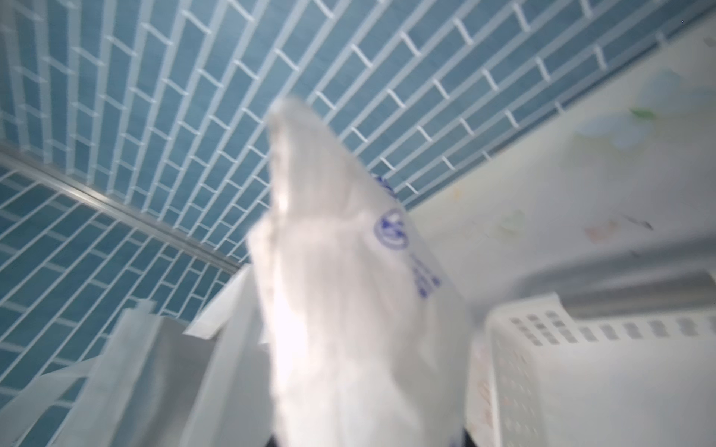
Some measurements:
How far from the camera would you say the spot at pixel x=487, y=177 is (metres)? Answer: 0.454 metres
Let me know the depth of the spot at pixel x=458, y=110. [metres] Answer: 0.440 metres
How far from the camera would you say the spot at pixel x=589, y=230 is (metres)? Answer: 0.295 metres
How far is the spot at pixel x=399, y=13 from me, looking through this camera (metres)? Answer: 0.357 metres
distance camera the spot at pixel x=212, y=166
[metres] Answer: 0.585 metres
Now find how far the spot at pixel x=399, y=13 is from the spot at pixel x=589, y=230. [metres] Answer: 0.364 metres
